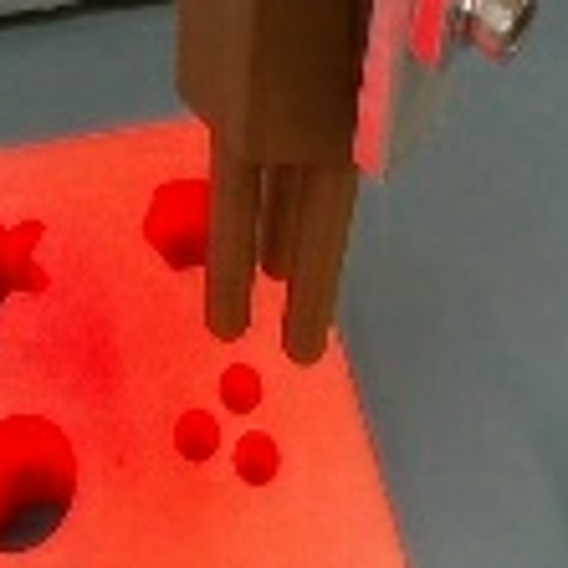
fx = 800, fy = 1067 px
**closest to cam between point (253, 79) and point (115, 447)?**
point (253, 79)

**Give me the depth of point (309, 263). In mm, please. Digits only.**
166

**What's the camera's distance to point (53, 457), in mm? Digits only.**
270

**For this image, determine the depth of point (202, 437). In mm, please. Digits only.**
274

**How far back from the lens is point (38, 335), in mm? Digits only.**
272

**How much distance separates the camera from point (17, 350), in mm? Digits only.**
269

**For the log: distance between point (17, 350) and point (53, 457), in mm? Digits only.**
30

